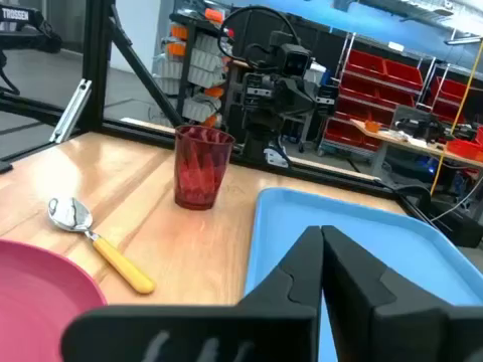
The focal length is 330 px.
From the camera's view, does the plate at (29, 290) sit left or right of the gripper?
left
Which direction, right or left, gets the spoon handle at (139, 281) over to the plate at (29, 290)?
left
moving the gripper 22 centimetres forward: do the fingertips end up past the plate at (29, 290)? (Y/N)
Y
